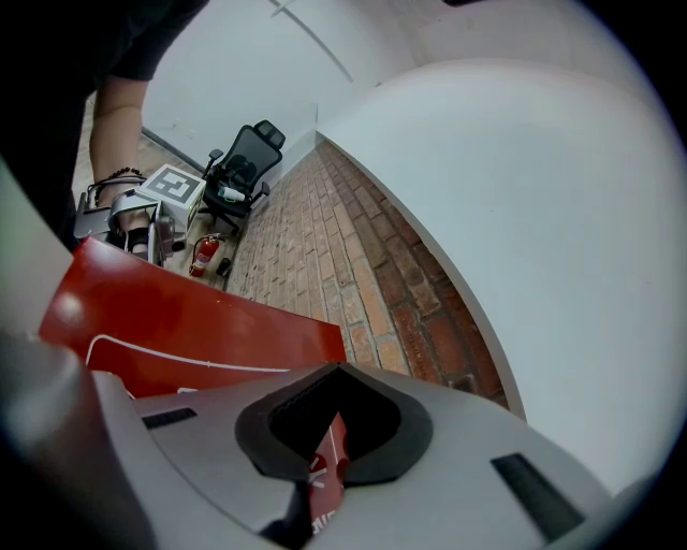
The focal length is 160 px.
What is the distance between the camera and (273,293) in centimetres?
71.0

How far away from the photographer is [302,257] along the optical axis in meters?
0.683

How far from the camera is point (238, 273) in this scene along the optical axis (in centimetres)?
117.6

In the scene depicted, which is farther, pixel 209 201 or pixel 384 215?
pixel 209 201

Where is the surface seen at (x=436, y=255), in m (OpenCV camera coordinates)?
(0.176, -0.052, 0.264)

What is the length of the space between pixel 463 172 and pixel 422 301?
0.272 meters

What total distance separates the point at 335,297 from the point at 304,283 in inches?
6.85

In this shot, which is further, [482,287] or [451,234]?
[451,234]

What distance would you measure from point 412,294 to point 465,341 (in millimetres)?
146

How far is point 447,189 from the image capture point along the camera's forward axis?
23.1cm

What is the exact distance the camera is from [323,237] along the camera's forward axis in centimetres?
64.8

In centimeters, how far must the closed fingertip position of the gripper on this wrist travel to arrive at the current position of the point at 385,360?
26.9

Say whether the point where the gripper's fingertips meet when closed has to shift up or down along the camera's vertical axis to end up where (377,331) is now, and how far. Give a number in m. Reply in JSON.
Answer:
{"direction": "down", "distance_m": 0.059}

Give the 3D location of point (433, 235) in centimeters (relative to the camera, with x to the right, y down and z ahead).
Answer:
(14.3, -7.3, 21.9)

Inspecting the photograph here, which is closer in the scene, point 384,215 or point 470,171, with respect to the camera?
point 470,171

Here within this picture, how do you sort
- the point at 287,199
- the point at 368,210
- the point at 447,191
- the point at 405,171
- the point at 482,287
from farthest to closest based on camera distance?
the point at 287,199 > the point at 368,210 > the point at 405,171 > the point at 447,191 > the point at 482,287

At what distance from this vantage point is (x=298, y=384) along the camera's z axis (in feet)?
0.253

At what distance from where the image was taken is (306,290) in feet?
1.894

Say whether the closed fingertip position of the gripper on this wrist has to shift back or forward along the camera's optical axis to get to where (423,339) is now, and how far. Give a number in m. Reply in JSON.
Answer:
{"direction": "forward", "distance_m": 0.190}

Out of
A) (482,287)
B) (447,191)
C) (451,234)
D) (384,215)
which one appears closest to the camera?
(482,287)

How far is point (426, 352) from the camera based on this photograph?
0.283 m

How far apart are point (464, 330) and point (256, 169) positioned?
2.075 m

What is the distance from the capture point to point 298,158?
1.672m

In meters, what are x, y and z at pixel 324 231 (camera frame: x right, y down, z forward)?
(-0.061, -0.221, 0.662)

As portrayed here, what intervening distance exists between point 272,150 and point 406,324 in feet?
6.575

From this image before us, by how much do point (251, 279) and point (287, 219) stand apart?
448 mm

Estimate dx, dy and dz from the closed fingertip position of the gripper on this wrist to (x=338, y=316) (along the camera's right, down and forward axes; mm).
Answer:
(6, 39, 340)
